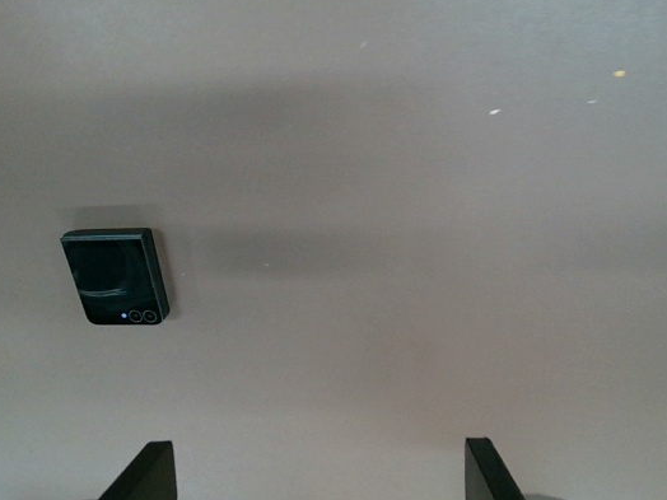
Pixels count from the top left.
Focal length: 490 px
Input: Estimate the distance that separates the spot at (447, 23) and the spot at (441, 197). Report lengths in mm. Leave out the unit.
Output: 116
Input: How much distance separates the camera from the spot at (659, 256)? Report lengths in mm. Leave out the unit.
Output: 352
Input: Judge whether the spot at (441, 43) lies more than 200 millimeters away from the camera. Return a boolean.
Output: True
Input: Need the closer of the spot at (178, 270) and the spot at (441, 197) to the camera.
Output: spot at (441, 197)
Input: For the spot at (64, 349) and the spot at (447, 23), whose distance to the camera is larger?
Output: spot at (64, 349)
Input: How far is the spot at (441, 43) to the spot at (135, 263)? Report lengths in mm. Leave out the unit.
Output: 282
